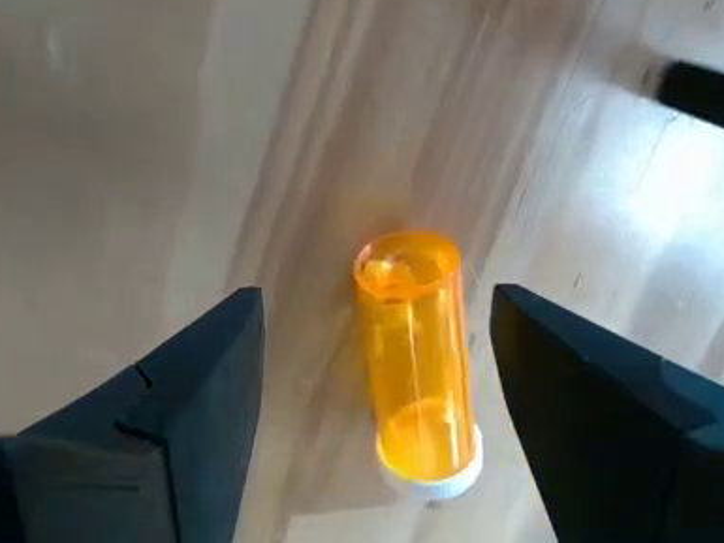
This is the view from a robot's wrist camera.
In the image, is the orange medicine bottle at column 407, row 263 down or up with respect to the white cap at column 433, row 489?
A) down
B) up
Answer: B
Is the white cap at column 433, row 489 farther left than the robot hand?
A) No
B) Yes
Answer: A
